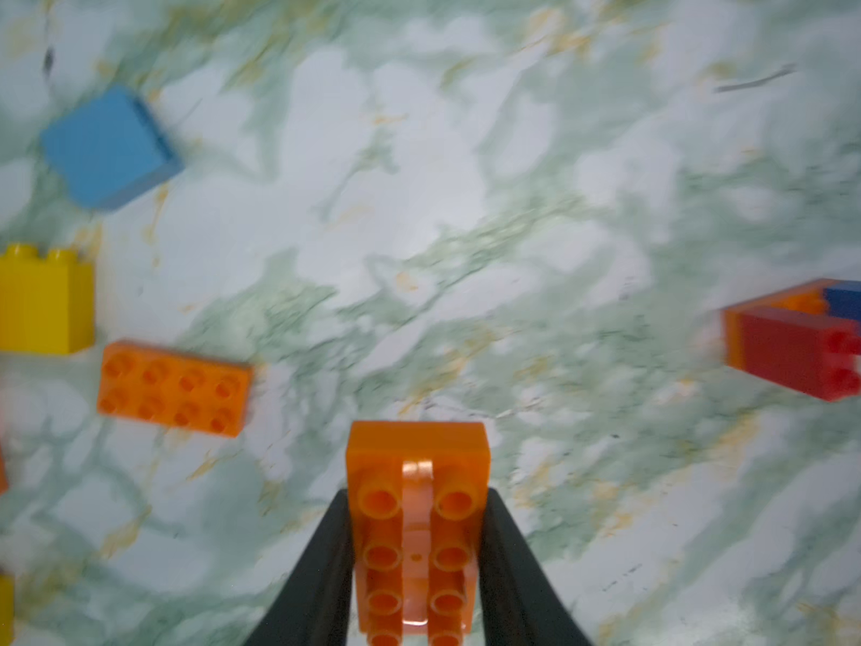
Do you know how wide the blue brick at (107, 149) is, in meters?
0.042 m
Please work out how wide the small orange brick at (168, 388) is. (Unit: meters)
0.033 m
